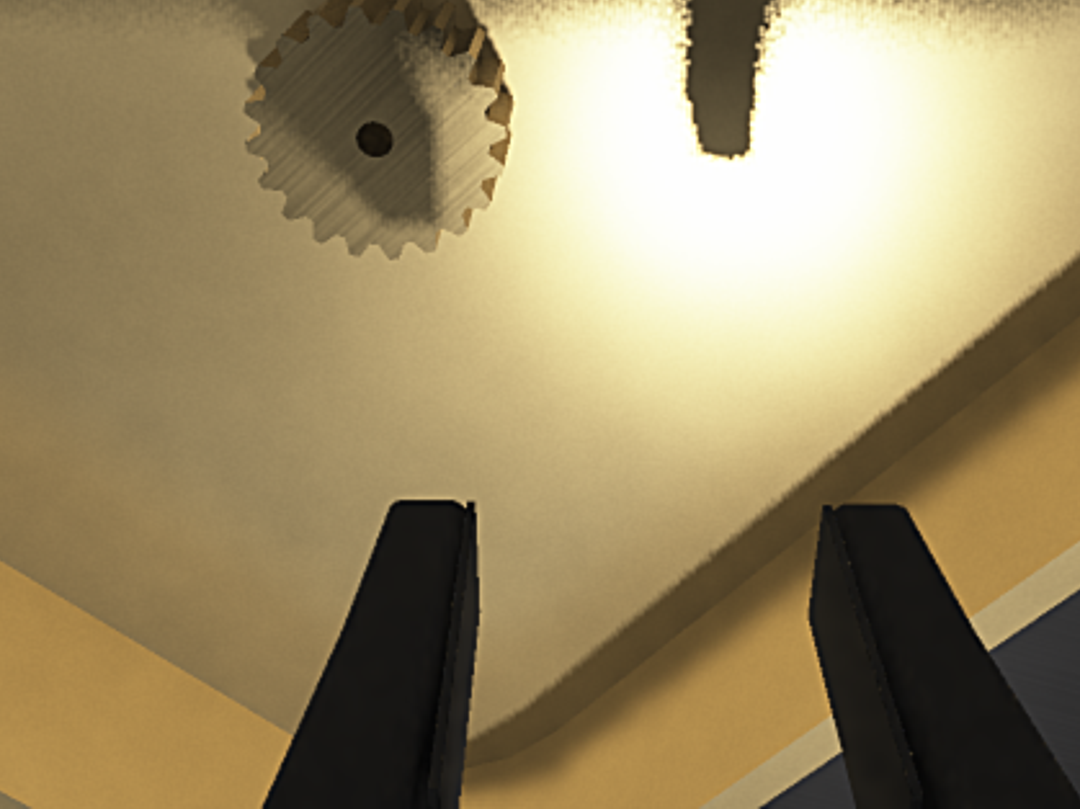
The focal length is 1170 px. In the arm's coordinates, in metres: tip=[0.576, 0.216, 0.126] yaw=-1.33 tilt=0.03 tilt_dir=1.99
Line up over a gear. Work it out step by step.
Gear: pixel (398, 88)
Spot straight below the gripper: (634, 258)
Offset right in the image ≈ -0.038 m
Offset up in the image ≈ 0.036 m
Image right, in the arm's axes = (cos(yaw), sin(yaw)) = (cos(-1.33), sin(-1.33)) = (0.238, -0.971)
Image up, in the arm's axes = (-sin(yaw), cos(yaw)) = (0.971, 0.238)
Move = offset right · image right + offset up · image up = -0.038 · (0.238, -0.971) + 0.036 · (0.971, 0.238) = (0.026, 0.045) m
Target = tip + move = (0.576, 0.216) + (0.026, 0.045) = (0.602, 0.261) m
Distance to move = √(0.026² + 0.045²) = 0.052 m
Lined up before the move (within 0.02 m)? 0.052 ≥ 0.02, so no
